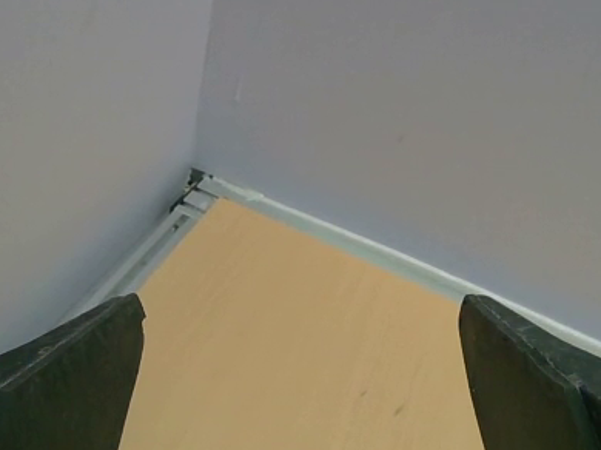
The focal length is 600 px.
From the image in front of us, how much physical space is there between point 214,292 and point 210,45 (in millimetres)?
243

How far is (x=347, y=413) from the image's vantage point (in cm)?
49.0

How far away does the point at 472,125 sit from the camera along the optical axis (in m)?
0.547

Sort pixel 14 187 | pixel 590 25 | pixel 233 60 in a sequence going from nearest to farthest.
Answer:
pixel 14 187 → pixel 590 25 → pixel 233 60

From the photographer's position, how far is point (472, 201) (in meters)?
0.594

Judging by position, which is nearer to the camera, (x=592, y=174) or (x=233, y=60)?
(x=592, y=174)

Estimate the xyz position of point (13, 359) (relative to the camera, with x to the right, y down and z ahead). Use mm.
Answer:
(-49, 23, 103)

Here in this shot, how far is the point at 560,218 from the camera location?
0.566 meters

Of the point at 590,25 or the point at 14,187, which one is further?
the point at 590,25

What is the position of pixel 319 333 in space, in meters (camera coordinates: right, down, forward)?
(0.018, 0.099, 0.549)

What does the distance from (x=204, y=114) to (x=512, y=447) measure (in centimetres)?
58.9

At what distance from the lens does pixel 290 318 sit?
1.822ft

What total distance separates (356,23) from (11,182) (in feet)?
1.021

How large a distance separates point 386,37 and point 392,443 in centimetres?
34.4

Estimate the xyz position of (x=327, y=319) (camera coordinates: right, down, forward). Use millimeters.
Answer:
(26, 89, 564)

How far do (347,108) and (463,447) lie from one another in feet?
1.070

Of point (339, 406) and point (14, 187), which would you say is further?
point (339, 406)

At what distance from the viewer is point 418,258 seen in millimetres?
663

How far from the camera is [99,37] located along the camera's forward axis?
426mm

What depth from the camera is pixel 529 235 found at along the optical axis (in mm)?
591

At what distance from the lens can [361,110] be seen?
1.910ft

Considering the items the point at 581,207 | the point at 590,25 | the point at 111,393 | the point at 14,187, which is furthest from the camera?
the point at 581,207

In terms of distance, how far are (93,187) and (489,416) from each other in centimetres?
44.1
